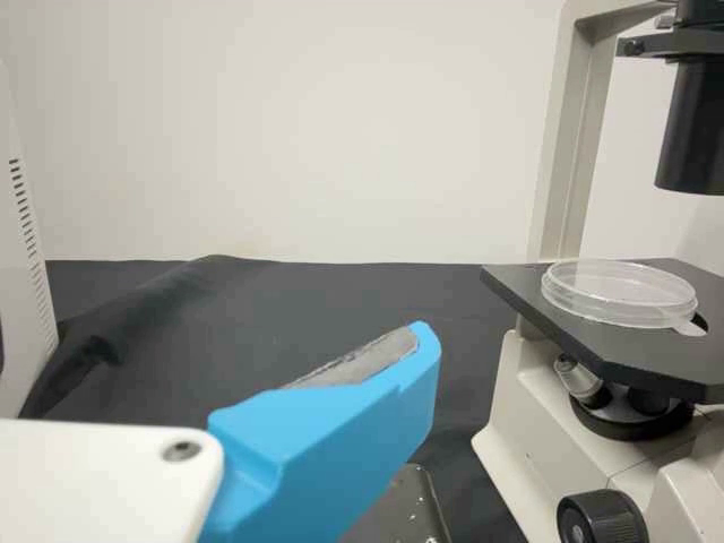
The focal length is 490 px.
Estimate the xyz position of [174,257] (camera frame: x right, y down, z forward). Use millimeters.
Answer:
(-377, -26, 993)

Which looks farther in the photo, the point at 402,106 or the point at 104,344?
the point at 402,106

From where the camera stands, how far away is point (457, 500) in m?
0.409

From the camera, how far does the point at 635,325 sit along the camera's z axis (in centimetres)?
29.4

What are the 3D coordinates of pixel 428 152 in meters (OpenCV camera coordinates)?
(0.122, -0.220, 0.916)

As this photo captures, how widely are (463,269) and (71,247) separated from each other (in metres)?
0.775

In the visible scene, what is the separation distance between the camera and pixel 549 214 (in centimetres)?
43.7

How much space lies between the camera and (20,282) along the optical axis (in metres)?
0.496

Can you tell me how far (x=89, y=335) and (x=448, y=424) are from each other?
416mm

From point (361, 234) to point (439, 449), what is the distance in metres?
0.565

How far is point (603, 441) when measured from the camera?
327 millimetres

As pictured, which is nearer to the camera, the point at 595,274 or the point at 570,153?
the point at 595,274

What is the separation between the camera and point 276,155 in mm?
923

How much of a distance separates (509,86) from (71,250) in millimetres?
893

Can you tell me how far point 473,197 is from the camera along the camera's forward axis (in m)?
0.943

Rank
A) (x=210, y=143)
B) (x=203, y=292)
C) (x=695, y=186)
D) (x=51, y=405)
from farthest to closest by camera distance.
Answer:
1. (x=210, y=143)
2. (x=203, y=292)
3. (x=51, y=405)
4. (x=695, y=186)

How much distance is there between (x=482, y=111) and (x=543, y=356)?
1.985 ft

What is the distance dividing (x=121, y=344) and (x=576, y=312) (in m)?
0.513

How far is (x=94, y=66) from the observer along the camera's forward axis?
0.879 metres

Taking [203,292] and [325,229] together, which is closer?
[203,292]

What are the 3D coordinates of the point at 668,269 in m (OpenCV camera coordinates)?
(0.244, 0.000, 0.399)

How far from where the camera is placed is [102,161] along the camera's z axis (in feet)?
3.060

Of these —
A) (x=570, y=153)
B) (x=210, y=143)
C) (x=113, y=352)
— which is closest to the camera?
(x=570, y=153)
